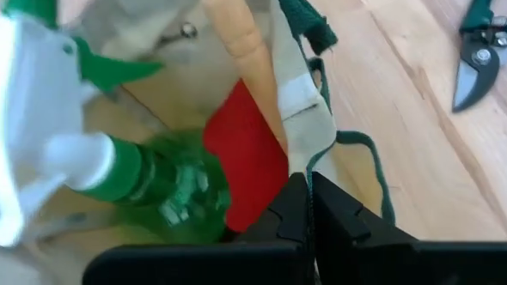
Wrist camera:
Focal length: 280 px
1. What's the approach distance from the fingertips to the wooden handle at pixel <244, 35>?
22 mm
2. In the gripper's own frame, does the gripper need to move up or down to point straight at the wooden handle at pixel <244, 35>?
up
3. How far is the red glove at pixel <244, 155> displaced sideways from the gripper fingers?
26 mm to the left
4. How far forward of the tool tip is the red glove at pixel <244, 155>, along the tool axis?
31 mm
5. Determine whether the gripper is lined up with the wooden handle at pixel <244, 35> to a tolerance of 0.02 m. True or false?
false
